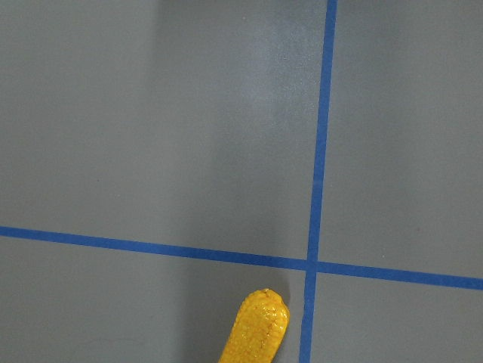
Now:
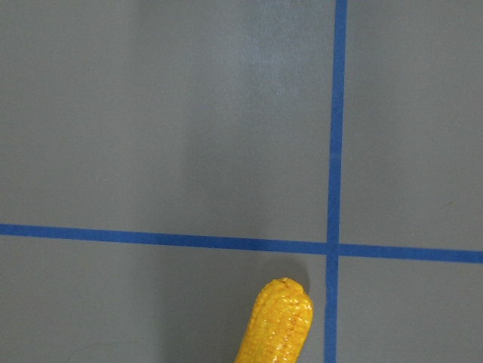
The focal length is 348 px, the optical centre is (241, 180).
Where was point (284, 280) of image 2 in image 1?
[266, 290]
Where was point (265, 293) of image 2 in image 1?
[248, 301]
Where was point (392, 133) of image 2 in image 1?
[368, 165]
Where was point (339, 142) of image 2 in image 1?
[321, 171]
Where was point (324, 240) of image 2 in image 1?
[305, 258]
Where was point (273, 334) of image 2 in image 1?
[251, 337]
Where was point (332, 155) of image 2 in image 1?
[315, 182]
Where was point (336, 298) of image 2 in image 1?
[313, 310]
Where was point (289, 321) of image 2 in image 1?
[266, 326]
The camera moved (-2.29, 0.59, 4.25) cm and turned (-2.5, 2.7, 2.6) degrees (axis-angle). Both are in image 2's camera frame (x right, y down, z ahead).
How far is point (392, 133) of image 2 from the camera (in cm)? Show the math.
In image 1: (368, 165)
Lens distortion: small
With the camera's turn undone = (368, 165) rotated by (2.5, -2.7, -2.6) degrees = (349, 145)
Shift in x = 349 − 392 = -43 px
Pixels from centre = 349 − 241 = 108 px
Depth = (focal length × move right − pixels from centre × move ahead) / shift = (348 × (-2.29) − 108 × 4.25) / (-43) = (-796.92 − 459) / (-43) = -1255.92 / (-43) = 29.2 cm
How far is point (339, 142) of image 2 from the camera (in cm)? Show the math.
In image 1: (321, 171)
Lens distortion: small
With the camera's turn undone = (321, 171) rotated by (2.5, -2.7, -2.6) degrees = (303, 153)
Shift in x = 303 − 339 = -36 px
Pixels from centre = 303 − 241 = 62 px
Depth = (focal length × move right − pixels from centre × move ahead) / shift = (348 × (-2.29) − 62 × 4.25) / (-36) = (-796.92 − 263.5) / (-36) = -1060.42 / (-36) = 29.5 cm
